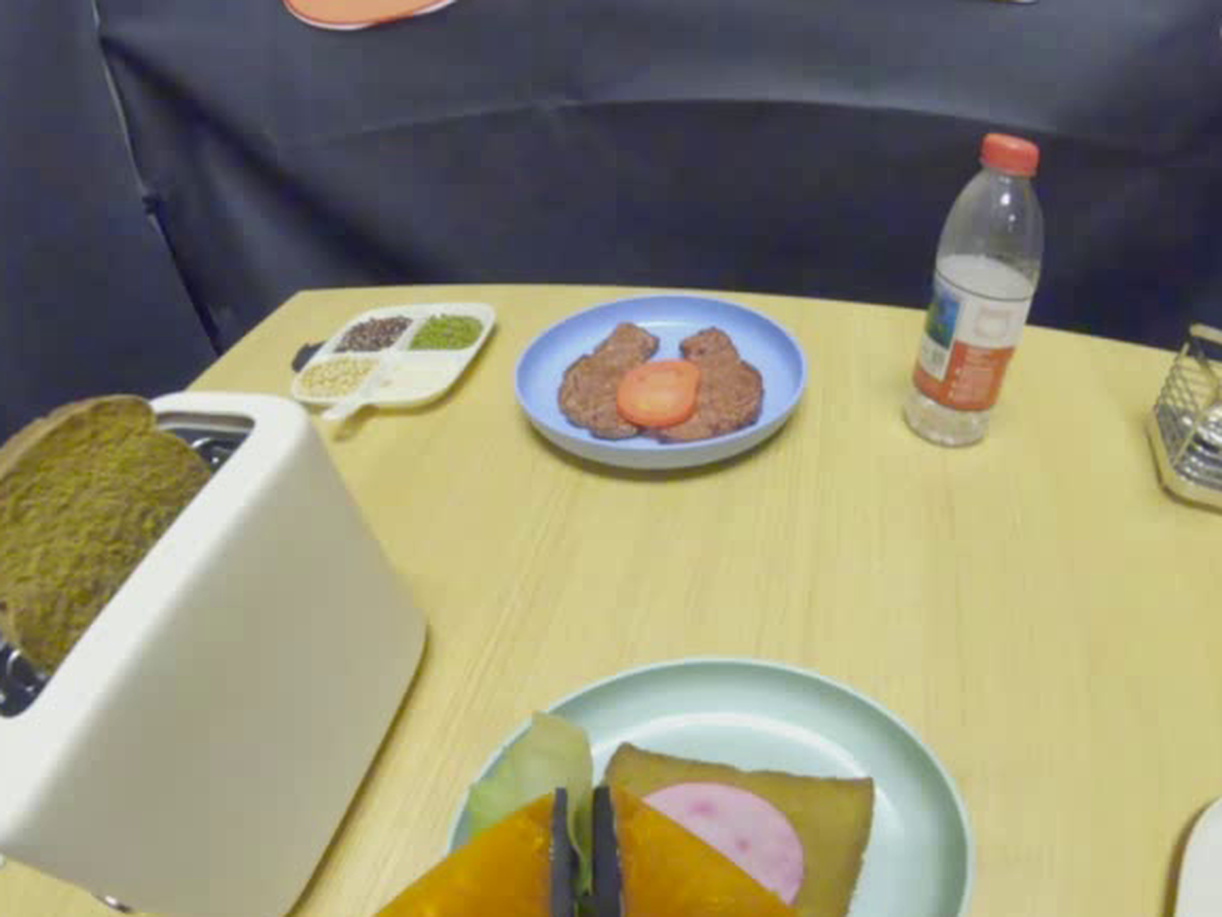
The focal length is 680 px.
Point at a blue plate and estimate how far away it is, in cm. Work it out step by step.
Location: (672, 316)
Edges: (515, 382), (805, 382)
Span in pixels = 805 - 515 = 290 px
Physical span ≈ 21.5 cm
Distance = focal length * physical span / span in pixels = 680 * 21.5 / 290 = 50.4 cm
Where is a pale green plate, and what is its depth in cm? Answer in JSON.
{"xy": [746, 714], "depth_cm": 28.4}
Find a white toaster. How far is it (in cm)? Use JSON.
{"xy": [153, 771], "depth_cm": 16.0}
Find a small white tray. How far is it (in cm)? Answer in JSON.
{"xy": [407, 375], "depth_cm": 52.6}
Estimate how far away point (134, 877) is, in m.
0.146
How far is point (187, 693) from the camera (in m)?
0.178
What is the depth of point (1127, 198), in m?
0.495
